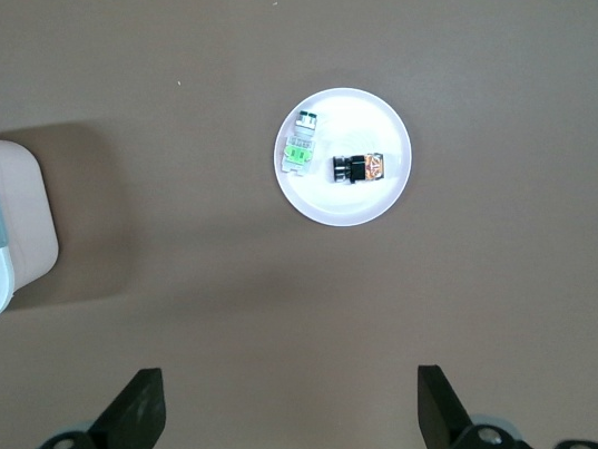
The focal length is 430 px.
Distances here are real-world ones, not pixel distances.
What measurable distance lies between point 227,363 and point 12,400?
351mm

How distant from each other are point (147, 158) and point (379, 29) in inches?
14.28

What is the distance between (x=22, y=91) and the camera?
61.1 centimetres

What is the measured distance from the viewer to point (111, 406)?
0.126 metres

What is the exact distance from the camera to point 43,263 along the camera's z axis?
0.596 m

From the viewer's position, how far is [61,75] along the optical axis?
1.978ft

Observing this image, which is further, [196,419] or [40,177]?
[196,419]

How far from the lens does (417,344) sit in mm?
629

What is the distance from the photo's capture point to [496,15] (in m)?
0.543

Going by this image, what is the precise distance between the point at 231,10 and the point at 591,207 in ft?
1.840

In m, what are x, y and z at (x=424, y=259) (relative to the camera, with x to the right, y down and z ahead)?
(0.179, 0.049, 0.606)

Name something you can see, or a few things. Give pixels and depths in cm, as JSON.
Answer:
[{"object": "pink plate", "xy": [344, 203], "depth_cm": 60.0}, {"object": "orange switch", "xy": [359, 166], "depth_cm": 57.1}]

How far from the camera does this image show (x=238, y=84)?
586 mm

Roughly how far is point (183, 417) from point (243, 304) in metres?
0.211

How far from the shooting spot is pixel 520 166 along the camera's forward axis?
1.880 ft

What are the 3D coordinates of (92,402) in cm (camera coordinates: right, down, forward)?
(-32.1, 27.8, 68.7)

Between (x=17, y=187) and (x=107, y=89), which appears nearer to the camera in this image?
(x=17, y=187)

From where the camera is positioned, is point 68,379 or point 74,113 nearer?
point 74,113
